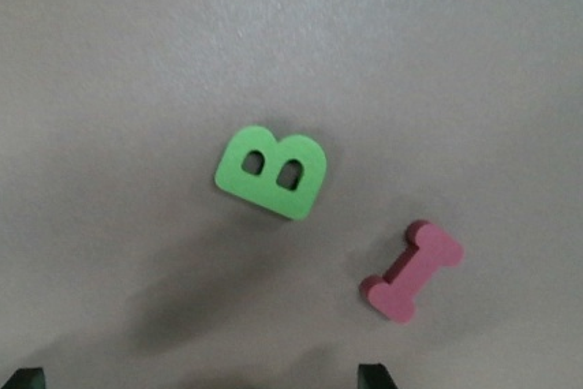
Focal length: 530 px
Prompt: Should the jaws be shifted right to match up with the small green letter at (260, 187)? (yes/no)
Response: yes

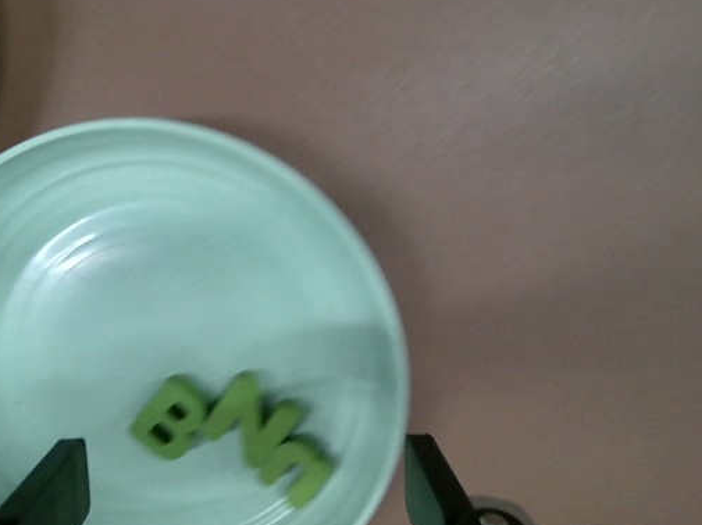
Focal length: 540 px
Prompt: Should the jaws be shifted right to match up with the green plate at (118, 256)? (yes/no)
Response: no

